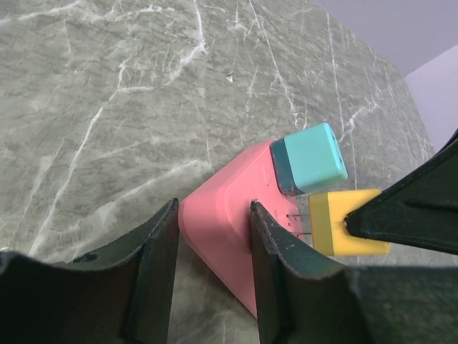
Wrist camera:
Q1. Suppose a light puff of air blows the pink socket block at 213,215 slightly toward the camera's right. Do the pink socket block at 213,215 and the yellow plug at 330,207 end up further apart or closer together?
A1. Closer together

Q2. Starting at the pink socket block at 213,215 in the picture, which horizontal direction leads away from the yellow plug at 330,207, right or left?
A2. Left

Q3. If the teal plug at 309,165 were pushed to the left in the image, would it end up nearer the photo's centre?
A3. Yes

